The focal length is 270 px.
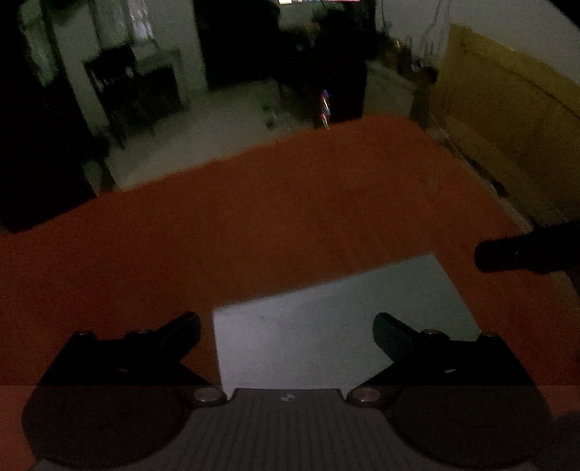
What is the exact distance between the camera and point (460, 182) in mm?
679

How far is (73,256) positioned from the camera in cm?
61.6

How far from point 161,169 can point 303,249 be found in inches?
60.81

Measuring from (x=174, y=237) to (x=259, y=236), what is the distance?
0.707 ft

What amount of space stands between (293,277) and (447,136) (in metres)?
0.854

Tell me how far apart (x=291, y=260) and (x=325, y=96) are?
1.206 meters

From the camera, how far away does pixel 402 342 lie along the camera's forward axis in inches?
3.84

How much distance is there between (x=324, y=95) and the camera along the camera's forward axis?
135.1cm

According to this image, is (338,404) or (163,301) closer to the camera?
(338,404)

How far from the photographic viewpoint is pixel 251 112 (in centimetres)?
208.8

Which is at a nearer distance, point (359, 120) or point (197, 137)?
point (359, 120)

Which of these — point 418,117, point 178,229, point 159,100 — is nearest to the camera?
point 178,229

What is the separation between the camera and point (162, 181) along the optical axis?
0.782 metres

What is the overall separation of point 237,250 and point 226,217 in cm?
11.3

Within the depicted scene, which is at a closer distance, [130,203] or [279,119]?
[130,203]

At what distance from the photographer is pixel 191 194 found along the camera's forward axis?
0.725 metres

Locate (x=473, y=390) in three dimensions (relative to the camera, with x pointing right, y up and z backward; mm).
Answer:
(50, -36, -51)

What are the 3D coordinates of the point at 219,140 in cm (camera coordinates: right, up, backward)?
(-46.1, 80.7, -183.7)

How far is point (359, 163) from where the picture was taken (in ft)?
2.448

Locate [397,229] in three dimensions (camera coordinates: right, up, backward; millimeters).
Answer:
(262, 48, -581)

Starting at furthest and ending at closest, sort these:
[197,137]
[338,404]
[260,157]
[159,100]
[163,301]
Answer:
[159,100] → [197,137] → [260,157] → [163,301] → [338,404]

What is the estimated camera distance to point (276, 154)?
2.656 feet

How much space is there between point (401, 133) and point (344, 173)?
34.3cm
